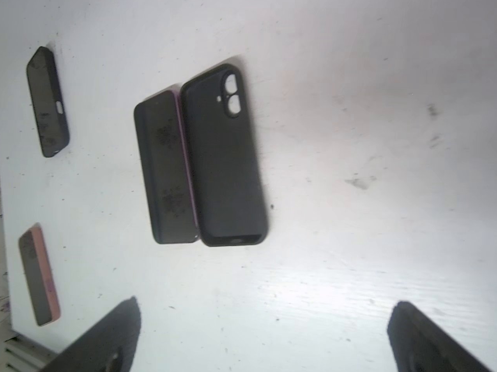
[request] The black phone case at pixel 227,188 stays put while the pink-edged phone is moved to it. Is that move closer to the camera or farther from the camera?
[reply] closer
[request] Which direction in the image, down or up, should the black phone case at pixel 227,188 be moved toward the pink-edged phone?
[reply] down
[request] Across the image, toward the black phone case at pixel 227,188, which way does the pink-edged phone need to go? Left or right?
[reply] right
